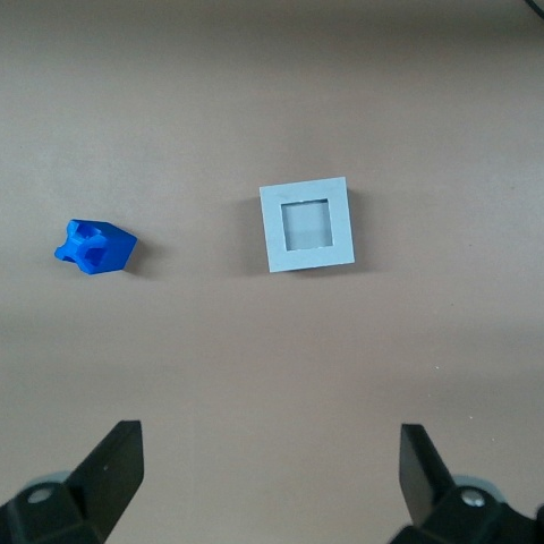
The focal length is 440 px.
[request] vertical gripper-frame offset to the blue block located at (307, 227)?
a: up: 61 mm
b: down: 61 mm
[reply] a
[request] left/right distance from the fingertips to the blue block located at (307, 227)
Give it in mm. A rough figure will do.
[reply] Right: 9 mm.
[request] Forward distance along the gripper's pointing direction, fingertips to the blue block located at (307, 227)?
a: 326 mm
b: 226 mm
[reply] a
